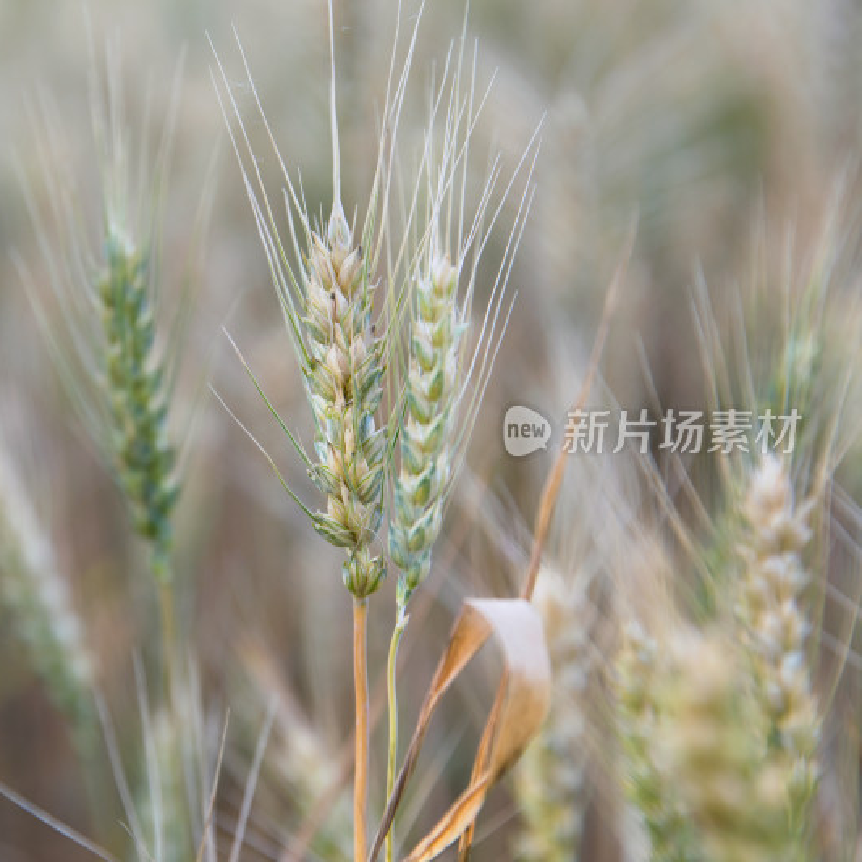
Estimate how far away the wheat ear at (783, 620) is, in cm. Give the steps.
Endpoints: (774, 453), (790, 830)
True span ≈ 8.7 cm
Span in pixels = √((790 − 774)² + (830 − 453)²) = 377 px
Focal length ≈ 2800 px
Depth = focal length × true span / span in pixels = 2800 × 8.7 / 377 = 64.6 cm
